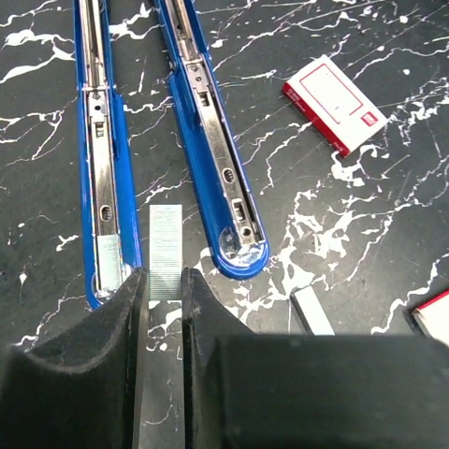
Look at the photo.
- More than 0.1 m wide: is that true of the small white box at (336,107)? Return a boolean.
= false
